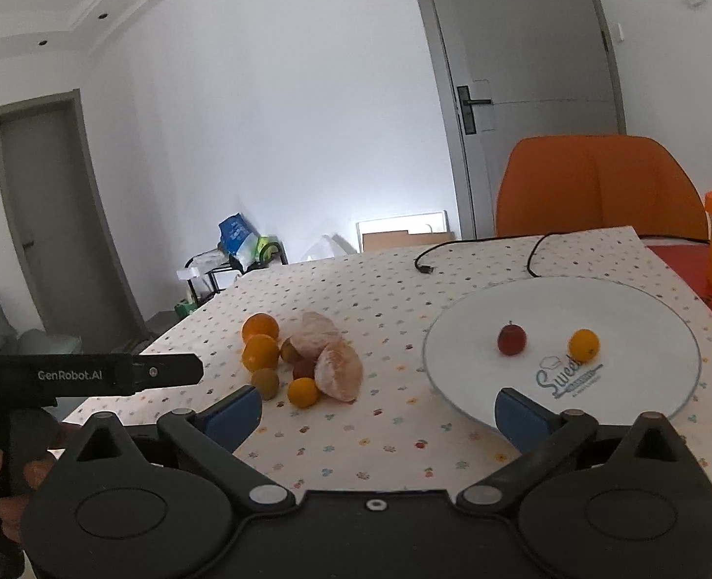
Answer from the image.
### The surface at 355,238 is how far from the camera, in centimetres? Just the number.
195.1

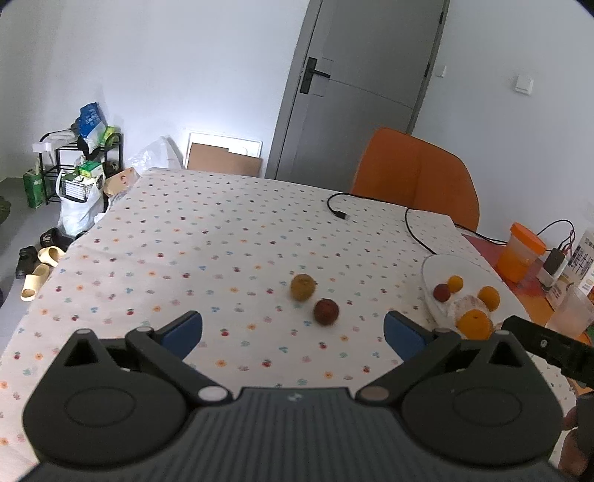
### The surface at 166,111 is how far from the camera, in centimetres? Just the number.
143.4

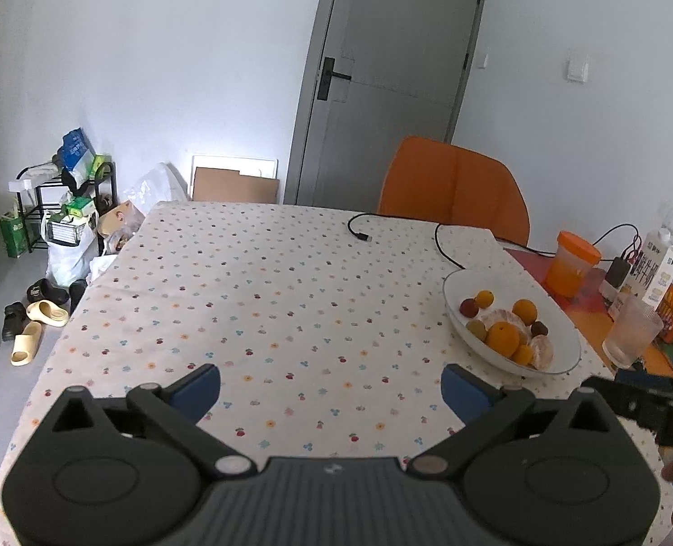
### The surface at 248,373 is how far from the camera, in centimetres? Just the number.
28.2

